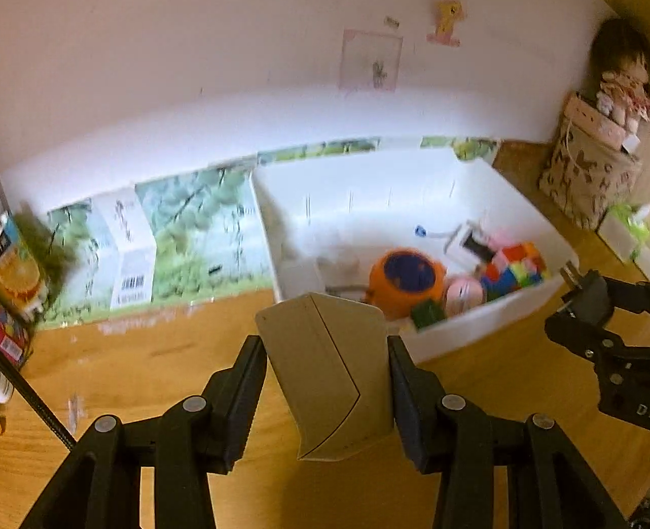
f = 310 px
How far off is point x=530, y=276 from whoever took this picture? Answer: About 25.8cm.
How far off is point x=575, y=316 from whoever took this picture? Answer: About 13.8cm.
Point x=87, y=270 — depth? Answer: About 33.5cm.
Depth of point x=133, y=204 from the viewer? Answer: About 32.0cm.
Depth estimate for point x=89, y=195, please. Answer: About 28.7cm.
